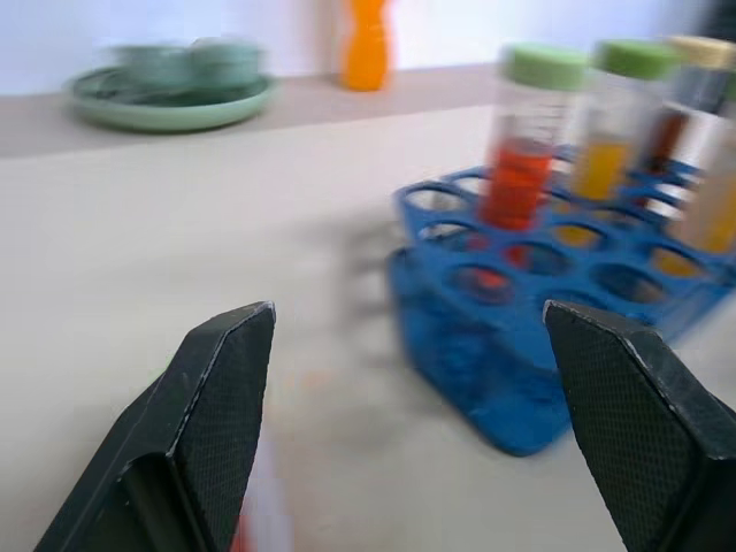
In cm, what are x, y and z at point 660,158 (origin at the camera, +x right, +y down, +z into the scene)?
(18.9, -7.7, 29.3)

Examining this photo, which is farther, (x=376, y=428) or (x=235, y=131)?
(x=235, y=131)

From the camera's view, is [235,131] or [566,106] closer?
[566,106]

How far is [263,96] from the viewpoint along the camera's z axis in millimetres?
485

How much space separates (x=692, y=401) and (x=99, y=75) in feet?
1.932

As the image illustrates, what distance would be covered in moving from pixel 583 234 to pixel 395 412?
0.132m

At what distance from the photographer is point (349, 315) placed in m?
0.231

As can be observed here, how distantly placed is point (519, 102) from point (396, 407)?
0.447ft

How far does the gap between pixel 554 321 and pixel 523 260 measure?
120 millimetres

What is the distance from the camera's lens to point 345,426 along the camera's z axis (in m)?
0.177

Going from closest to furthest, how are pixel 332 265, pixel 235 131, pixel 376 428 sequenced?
1. pixel 376 428
2. pixel 332 265
3. pixel 235 131

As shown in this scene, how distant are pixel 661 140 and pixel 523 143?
14.9cm

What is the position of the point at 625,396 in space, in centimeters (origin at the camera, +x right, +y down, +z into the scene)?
(4.1, 1.9, 7.2)

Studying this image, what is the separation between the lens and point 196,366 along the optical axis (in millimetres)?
69

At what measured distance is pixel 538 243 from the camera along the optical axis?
0.699ft

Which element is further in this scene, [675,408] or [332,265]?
[332,265]

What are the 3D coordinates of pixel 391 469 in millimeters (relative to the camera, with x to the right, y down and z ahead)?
(8, 69, 162)

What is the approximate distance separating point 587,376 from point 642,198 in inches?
9.16

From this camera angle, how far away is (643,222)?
24.1 cm

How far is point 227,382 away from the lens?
0.074 metres

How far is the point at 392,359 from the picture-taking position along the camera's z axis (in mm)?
208

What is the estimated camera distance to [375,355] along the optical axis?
21.0 centimetres

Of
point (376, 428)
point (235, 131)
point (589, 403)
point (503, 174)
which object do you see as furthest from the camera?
point (235, 131)
